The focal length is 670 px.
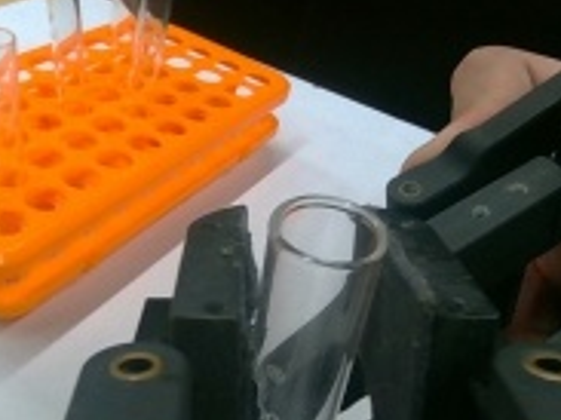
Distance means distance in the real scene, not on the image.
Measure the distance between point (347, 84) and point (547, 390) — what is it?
1.11 m

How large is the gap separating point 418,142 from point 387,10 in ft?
2.10

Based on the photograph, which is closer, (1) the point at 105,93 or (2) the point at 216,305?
(2) the point at 216,305

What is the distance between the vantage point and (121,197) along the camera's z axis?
0.30 metres

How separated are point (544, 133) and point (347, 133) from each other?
0.34m

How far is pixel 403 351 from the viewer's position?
0.08 meters

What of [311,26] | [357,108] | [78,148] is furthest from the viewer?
[311,26]

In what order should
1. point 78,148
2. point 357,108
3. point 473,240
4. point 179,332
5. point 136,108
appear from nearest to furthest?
1. point 179,332
2. point 473,240
3. point 78,148
4. point 136,108
5. point 357,108

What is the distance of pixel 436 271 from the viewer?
0.283 ft

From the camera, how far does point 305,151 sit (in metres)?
0.45

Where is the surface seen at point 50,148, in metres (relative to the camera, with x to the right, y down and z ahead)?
(-0.107, -0.029, 0.306)

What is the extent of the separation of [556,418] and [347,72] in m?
1.11

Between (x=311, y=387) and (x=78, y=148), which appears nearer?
(x=311, y=387)

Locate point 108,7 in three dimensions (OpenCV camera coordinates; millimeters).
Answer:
(-147, -172, 568)

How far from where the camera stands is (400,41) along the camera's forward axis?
42.54 inches

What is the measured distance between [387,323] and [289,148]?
0.37 metres

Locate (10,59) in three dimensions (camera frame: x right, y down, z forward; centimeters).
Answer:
(-10.1, -5.6, 24.7)

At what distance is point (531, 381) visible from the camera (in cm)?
6.9

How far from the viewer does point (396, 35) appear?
107.9 cm

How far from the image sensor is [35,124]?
12.84 inches

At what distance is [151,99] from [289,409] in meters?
0.30

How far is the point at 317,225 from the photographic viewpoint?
0.09 meters

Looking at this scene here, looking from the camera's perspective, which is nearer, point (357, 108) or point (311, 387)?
point (311, 387)
